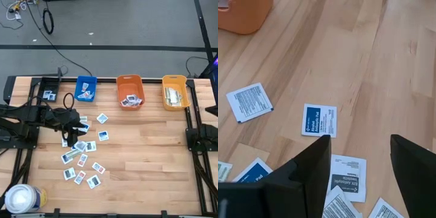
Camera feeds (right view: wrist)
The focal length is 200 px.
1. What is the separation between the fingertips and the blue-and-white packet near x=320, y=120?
~19 cm.
